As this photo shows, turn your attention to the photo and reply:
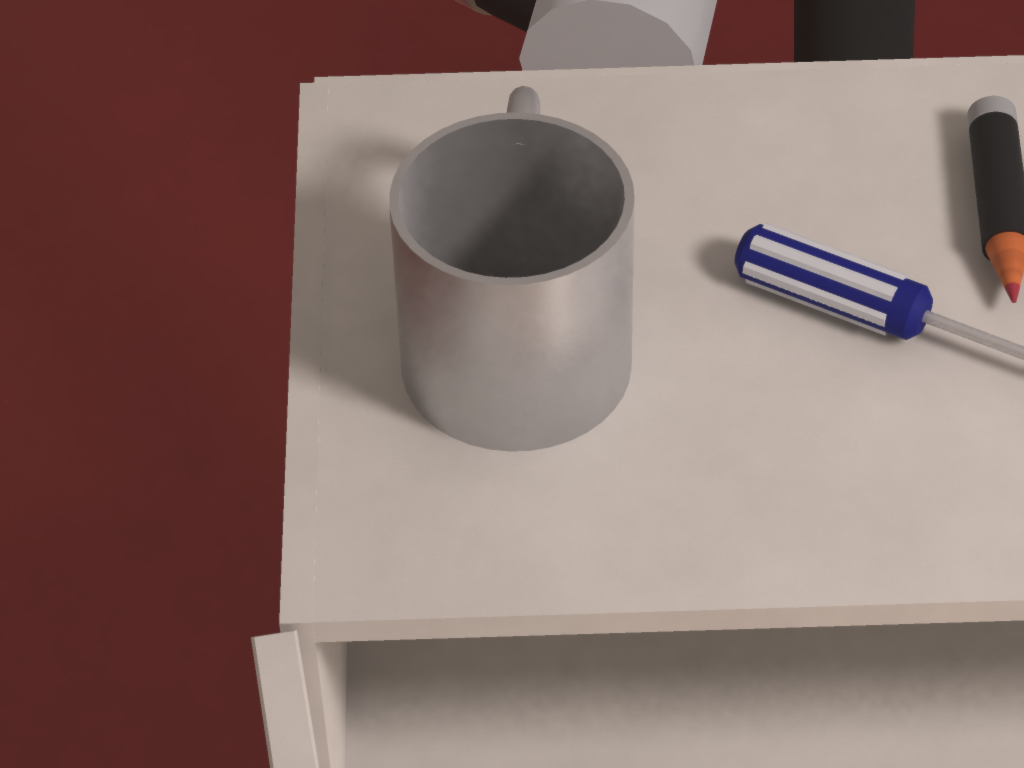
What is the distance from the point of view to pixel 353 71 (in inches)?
124.16

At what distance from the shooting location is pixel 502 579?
86.3cm

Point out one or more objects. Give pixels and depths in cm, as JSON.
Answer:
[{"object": "screwdriver", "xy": [847, 286], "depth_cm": 91.8}, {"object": "marker", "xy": [999, 187], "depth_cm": 94.8}]

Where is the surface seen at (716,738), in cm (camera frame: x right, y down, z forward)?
(7.2, 12.5, 99.0)

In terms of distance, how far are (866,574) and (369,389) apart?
0.17 metres

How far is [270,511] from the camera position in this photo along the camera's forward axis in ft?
8.97

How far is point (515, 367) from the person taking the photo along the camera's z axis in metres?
0.87

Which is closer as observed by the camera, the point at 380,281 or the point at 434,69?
the point at 380,281

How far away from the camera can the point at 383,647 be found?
101.9 cm

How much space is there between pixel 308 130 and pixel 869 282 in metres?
0.21

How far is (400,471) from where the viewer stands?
89.2 centimetres

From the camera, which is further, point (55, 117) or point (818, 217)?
point (55, 117)

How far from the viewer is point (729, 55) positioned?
3.16 meters

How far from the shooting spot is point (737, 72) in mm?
1013

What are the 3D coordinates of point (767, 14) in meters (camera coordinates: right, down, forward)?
(0.291, -0.420, 3.204)

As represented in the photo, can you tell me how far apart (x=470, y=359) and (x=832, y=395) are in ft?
0.41

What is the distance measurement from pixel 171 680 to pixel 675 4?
1.48 metres

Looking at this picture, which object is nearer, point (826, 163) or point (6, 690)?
point (826, 163)
